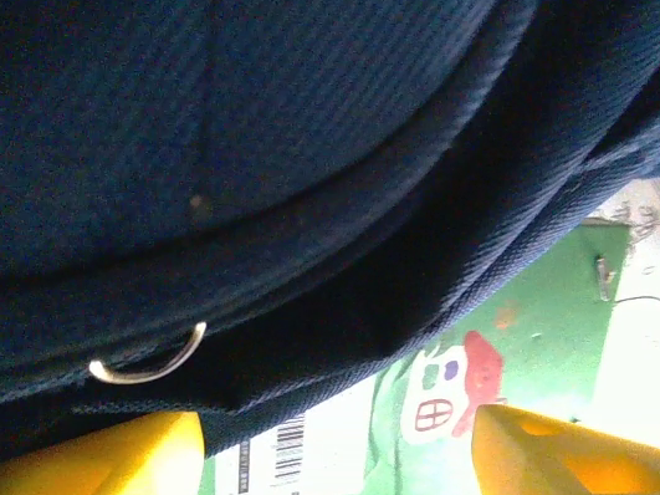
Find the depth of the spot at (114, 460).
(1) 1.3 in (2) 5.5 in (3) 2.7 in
3
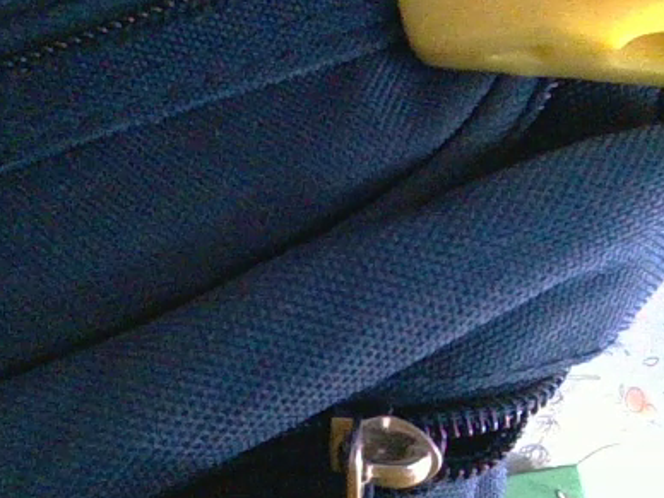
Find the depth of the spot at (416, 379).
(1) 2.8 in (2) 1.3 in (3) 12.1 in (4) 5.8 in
1
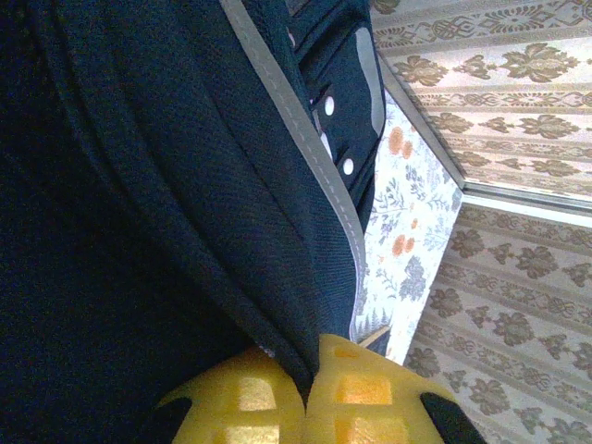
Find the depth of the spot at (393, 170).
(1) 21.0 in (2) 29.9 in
1
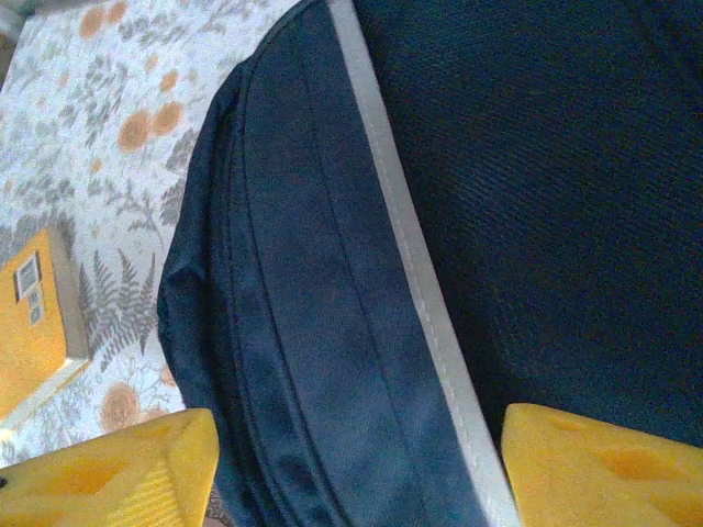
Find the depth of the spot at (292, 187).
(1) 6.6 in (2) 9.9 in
1
